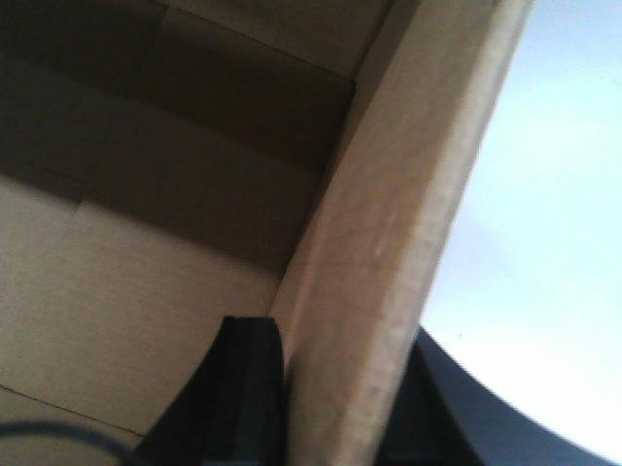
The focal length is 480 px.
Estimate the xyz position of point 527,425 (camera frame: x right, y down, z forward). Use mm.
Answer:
(30, 29, 66)

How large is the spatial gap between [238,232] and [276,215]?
0.028 m

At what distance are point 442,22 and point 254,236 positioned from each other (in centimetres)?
23.9

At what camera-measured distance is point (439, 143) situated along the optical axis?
0.226 feet

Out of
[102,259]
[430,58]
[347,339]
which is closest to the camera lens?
[347,339]

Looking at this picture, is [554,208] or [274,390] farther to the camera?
[554,208]

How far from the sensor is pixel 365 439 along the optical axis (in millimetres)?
65

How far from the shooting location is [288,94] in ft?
1.113

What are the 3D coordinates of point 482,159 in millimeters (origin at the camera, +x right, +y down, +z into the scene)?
(123, -41, 344)

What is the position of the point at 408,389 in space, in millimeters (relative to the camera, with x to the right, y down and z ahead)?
(15, 27, 75)

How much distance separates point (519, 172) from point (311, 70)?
0.546ft

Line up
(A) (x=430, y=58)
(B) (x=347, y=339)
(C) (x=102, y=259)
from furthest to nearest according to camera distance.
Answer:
(C) (x=102, y=259) → (A) (x=430, y=58) → (B) (x=347, y=339)

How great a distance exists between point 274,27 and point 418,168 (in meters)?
0.292

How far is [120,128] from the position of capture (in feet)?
1.086

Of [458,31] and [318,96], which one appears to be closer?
[458,31]

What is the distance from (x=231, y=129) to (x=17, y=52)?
0.522 feet

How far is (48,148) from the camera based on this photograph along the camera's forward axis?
0.325 metres

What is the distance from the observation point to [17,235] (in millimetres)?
311

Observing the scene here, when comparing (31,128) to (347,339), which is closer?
(347,339)

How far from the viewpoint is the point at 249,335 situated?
0.098 metres

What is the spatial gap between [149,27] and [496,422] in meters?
0.351

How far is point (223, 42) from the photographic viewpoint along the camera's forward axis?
34.4cm

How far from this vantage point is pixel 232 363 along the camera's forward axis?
0.288 ft
